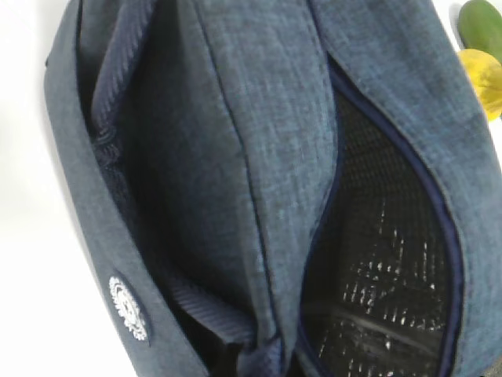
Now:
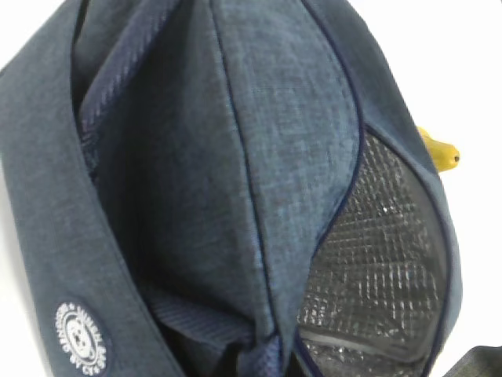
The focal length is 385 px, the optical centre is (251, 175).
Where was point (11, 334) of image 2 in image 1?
[61, 277]
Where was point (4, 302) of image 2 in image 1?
[52, 246]
